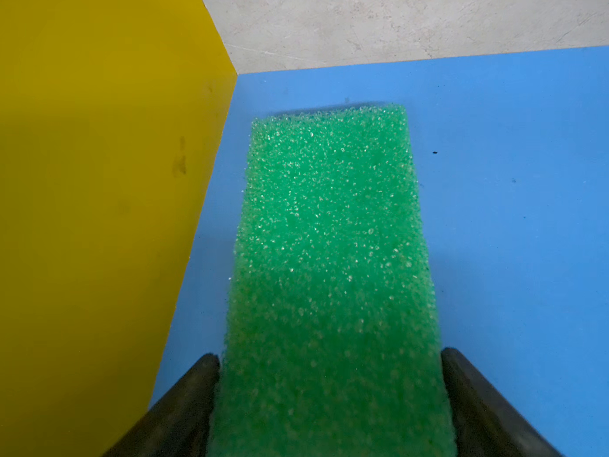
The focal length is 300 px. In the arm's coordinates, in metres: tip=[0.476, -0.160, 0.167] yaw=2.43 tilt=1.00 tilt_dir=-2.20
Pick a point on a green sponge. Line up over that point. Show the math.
Green sponge: pixel (333, 394)
Where the gripper would land: (325, 374)
Error right in the image ≈ 0.004 m
Error up in the image ≈ -0.005 m
Image right, in the arm's axes = (cos(yaw), sin(yaw)) = (cos(2.43), sin(2.43)) = (-0.757, 0.653)
Image up, in the arm's axes = (-sin(yaw), cos(yaw)) = (-0.653, -0.757)
Move = error right × image right + error up × image up = 0.004 × (-0.757, 0.653) + (-0.005) × (-0.653, -0.757) = (0.000, 0.006) m
Target = tip + move = (0.476, -0.160) + (0.000, 0.006) = (0.476, -0.154) m
Length of the move = √(0.000² + 0.006²) = 0.006 m
Lined up before moving (within 0.02 m)? 0.006 < 0.02, so yes
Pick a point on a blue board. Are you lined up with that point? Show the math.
Blue board: pixel (585, 179)
Where the gripper would land: (325, 374)
Error right in the image ≈ 0.108 m
Error up in the image ≈ 0.065 m
Image right, in the arm's axes = (cos(yaw), sin(yaw)) = (cos(2.43), sin(2.43)) = (-0.757, 0.653)
Image up, in the arm's axes = (-sin(yaw), cos(yaw)) = (-0.653, -0.757)
Move = error right × image right + error up × image up = 0.108 × (-0.757, 0.653) + 0.065 × (-0.653, -0.757) = (-0.124, 0.021) m
Target = tip + move = (0.476, -0.160) + (-0.124, 0.021) = (0.352, -0.139) m
Length of the move = √((-0.124)² + 0.021²) = 0.126 m
Lined up (within 0.02 m)? 0.126 ≥ 0.02, so no
